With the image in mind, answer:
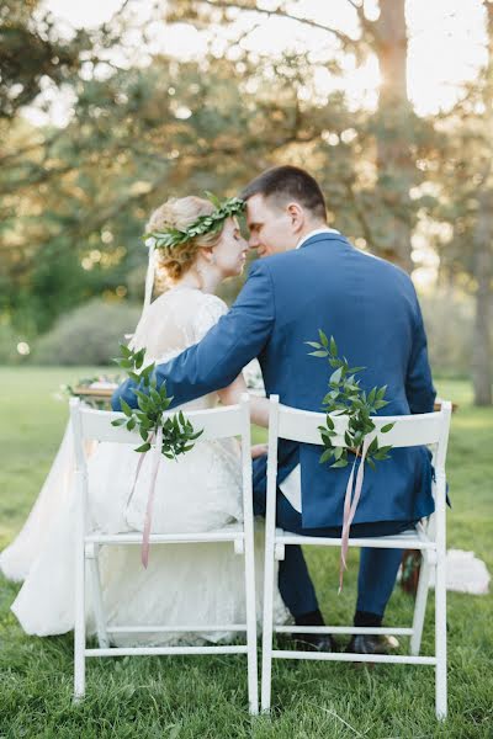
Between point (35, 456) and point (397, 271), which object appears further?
point (35, 456)

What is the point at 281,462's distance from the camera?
113 inches

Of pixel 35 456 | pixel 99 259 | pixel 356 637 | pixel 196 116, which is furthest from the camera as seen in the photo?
pixel 99 259

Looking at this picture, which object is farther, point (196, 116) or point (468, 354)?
point (468, 354)

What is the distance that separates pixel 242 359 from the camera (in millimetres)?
2746

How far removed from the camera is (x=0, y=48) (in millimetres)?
6375

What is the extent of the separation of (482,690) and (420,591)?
384mm

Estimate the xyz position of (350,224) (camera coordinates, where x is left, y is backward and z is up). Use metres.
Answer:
(-0.90, -7.54, 1.25)

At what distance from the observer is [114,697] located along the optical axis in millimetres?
2688

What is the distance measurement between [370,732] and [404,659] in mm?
239

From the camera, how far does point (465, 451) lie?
9766mm

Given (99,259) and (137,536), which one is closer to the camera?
(137,536)

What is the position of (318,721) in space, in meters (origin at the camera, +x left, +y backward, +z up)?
(-0.21, -2.54, -1.02)

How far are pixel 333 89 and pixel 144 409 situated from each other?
463 cm

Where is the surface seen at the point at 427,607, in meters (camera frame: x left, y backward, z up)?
(-0.78, -3.77, -1.03)

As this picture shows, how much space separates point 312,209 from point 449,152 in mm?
3947

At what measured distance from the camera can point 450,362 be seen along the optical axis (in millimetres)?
20906

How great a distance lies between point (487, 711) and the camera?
2682 millimetres

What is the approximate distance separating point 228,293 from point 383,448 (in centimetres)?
893

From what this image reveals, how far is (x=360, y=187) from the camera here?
734 centimetres

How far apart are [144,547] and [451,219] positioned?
789 centimetres

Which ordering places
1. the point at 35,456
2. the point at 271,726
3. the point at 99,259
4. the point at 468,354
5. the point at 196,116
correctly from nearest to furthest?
the point at 271,726 → the point at 196,116 → the point at 35,456 → the point at 468,354 → the point at 99,259

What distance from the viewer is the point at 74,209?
9.73 metres
